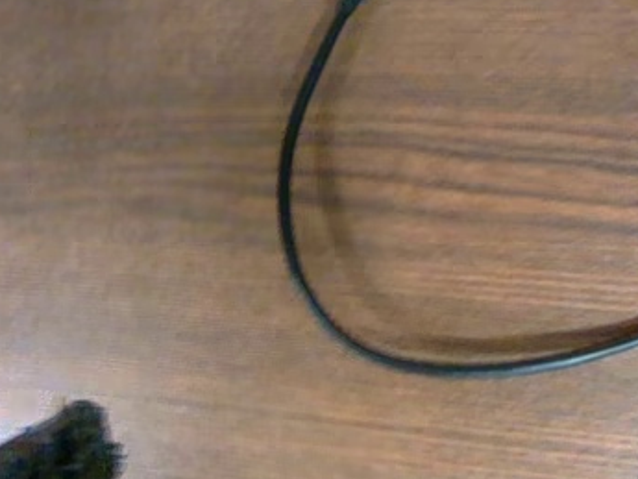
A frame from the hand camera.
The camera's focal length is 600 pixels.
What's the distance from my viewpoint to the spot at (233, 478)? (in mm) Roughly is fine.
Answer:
206 mm or so.
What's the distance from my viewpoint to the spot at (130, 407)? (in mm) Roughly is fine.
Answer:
218 mm or so.
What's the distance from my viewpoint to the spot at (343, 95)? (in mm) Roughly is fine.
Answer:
208 mm or so.
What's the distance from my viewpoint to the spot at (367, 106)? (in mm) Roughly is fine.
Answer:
206 mm or so.
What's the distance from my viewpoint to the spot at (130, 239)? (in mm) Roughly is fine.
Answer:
224 mm or so.
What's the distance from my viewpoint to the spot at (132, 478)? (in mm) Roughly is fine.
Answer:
216 mm or so.
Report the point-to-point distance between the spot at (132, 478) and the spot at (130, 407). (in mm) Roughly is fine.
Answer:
Looks like 23 mm.
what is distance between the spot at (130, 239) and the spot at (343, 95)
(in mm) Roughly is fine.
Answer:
My estimate is 92 mm.
